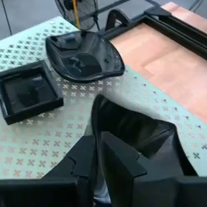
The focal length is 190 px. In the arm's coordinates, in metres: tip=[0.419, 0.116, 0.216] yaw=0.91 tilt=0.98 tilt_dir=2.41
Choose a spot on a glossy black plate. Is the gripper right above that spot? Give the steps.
Glossy black plate: pixel (140, 138)
Spot straight below the gripper: (81, 177)
Offset right in the image ≈ 0.062 m
Offset up in the image ≈ 0.039 m
Image right, in the arm's axes = (cos(yaw), sin(yaw)) = (cos(0.91), sin(0.91)) = (0.614, 0.790)
Image up, in the arm's axes = (-sin(yaw), cos(yaw)) = (-0.790, 0.614)
Move = offset right × image right + offset up × image up = 0.062 × (0.614, 0.790) + 0.039 × (-0.790, 0.614) = (0.007, 0.073) m
Target = tip + move = (0.419, 0.116) + (0.007, 0.073) = (0.426, 0.189) m
Length of the move = √(0.007² + 0.073²) = 0.073 m
Lined up (within 0.02 m)? 0.073 ≥ 0.02, so no
